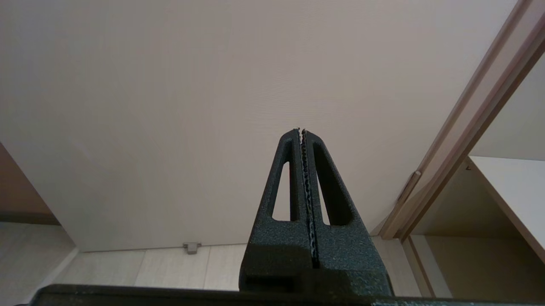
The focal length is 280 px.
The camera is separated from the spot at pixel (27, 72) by 17.8 in.
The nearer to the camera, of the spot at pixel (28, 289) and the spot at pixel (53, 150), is the spot at pixel (53, 150).
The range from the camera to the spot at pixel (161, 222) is 30.2 in.
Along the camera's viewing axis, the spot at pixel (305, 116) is 21.8 in out.
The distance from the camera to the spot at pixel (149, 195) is 27.0 in.
